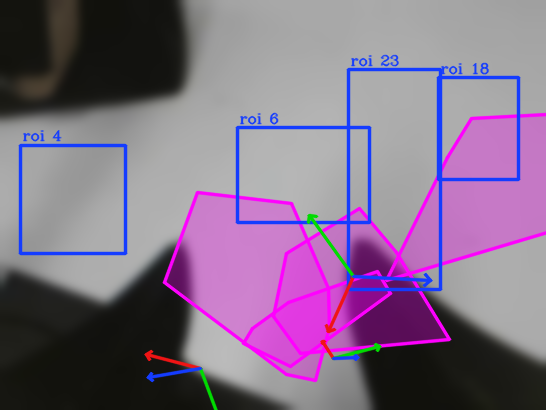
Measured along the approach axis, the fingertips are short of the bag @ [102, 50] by 34.6 centimetres.
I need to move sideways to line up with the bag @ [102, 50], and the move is 16.1 centimetres to the left.
